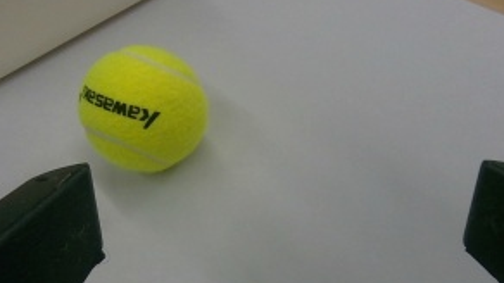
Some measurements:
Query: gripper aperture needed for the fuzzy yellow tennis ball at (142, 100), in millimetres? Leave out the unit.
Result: 61
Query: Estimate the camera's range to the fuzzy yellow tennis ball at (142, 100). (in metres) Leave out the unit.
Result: 0.175
